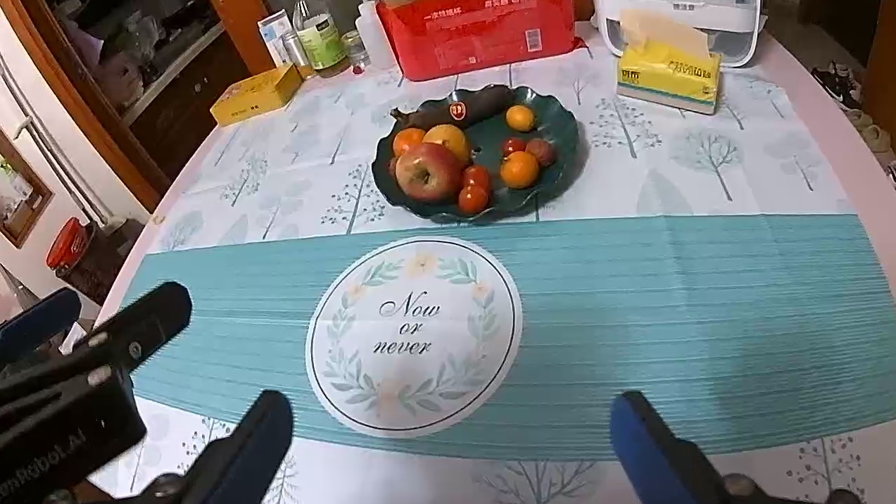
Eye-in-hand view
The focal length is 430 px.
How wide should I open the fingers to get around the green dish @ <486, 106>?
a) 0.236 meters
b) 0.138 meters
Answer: a) 0.236 meters
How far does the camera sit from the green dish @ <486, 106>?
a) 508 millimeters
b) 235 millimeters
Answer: a) 508 millimeters
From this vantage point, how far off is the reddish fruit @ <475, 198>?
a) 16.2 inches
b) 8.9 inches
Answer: a) 16.2 inches
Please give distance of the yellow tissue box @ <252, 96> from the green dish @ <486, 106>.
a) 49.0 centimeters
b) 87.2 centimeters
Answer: a) 49.0 centimeters
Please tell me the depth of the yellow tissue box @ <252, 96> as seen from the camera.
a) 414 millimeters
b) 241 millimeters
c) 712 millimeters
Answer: c) 712 millimeters
